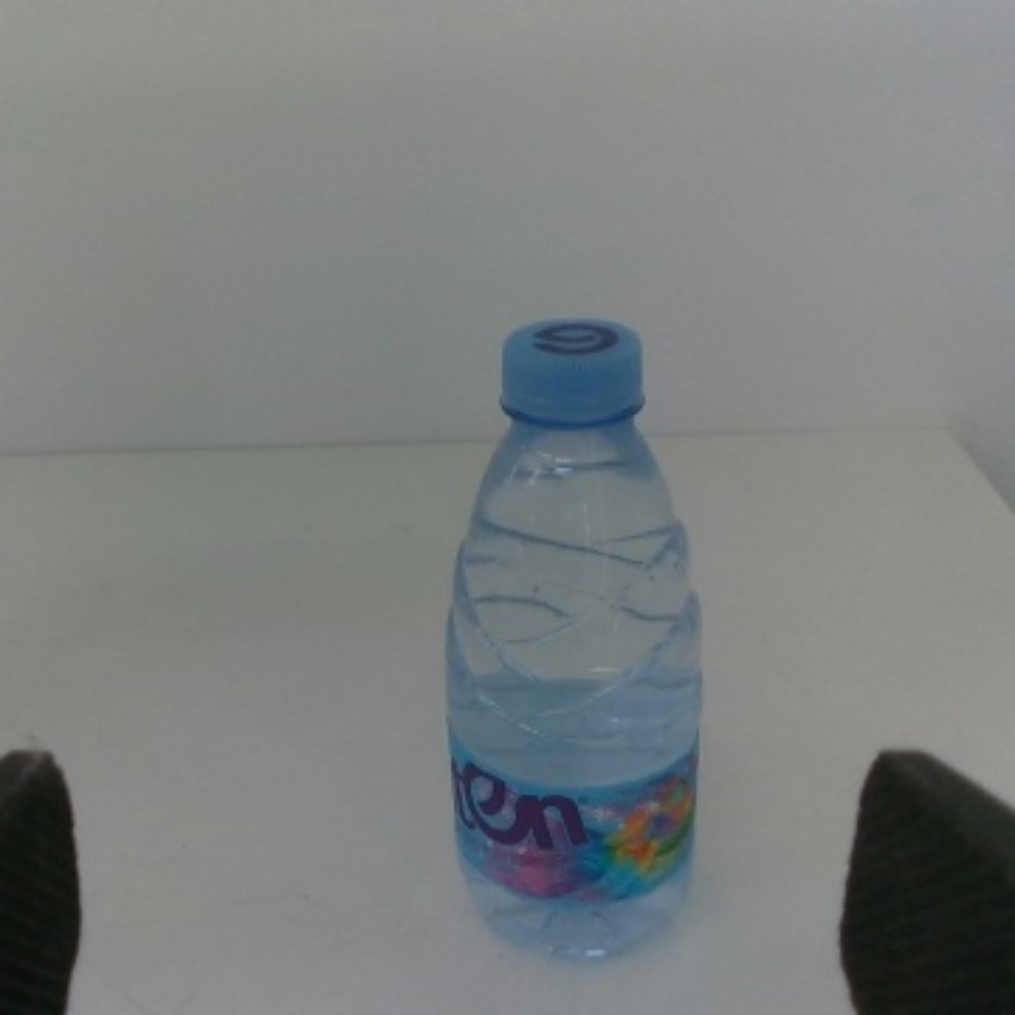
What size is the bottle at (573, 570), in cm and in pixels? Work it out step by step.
Real span ≈ 16.2 cm
Endpoints: (573, 322), (573, 954)
Apparent span = 954 - 322 = 632 px
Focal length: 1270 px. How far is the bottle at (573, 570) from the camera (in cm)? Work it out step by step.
Depth = focal length × real span / apparent span = 1270 × 16.2 / 632 = 32.6 cm
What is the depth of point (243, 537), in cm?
56.4
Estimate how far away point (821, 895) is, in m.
0.350
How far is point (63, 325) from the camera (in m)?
0.623
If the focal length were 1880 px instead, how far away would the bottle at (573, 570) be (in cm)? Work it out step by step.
Depth = focal length × real span / apparent span = 1880 × 16.2 / 632 = 48.2 cm
